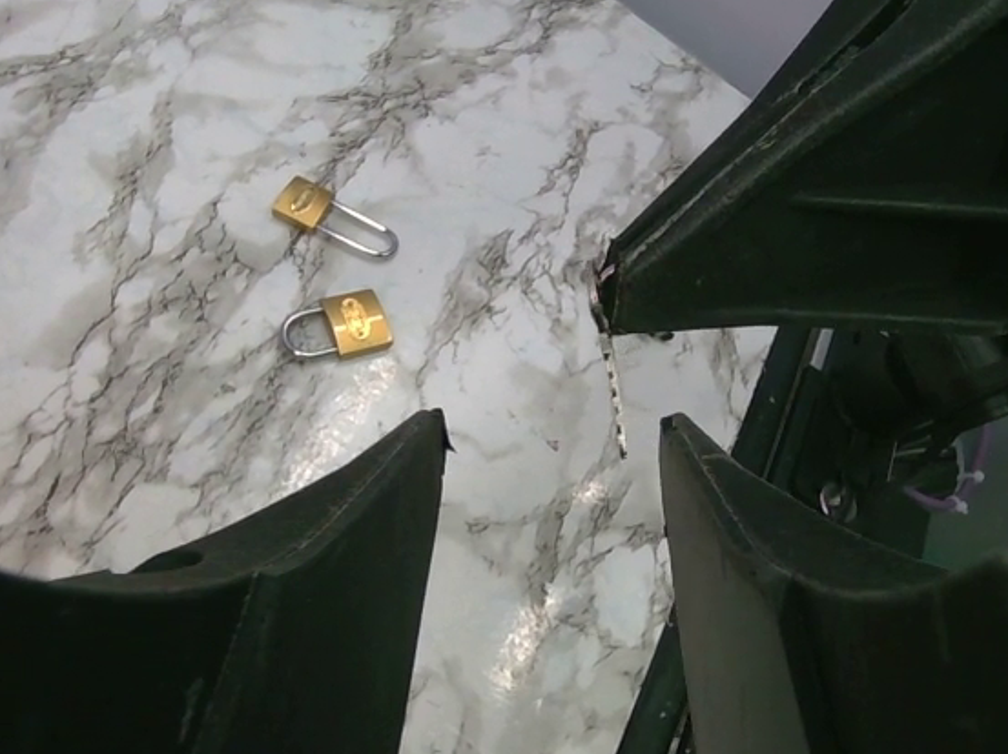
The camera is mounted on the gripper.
Give me the width of the small brass padlock at x=354, y=315, please. No need to be exact. Reply in plain English.

3 cm, roughly.

If you measured the small brass padlock at x=354, y=315 with a tape, what would you get along its longest side? No need to be exact. Reply in plain English.

Looks like 6 cm.

What depth would a depth sensor at the camera report for the small brass padlock at x=354, y=315? No need to be exact. Reply in plain English.

I'd say 41 cm.

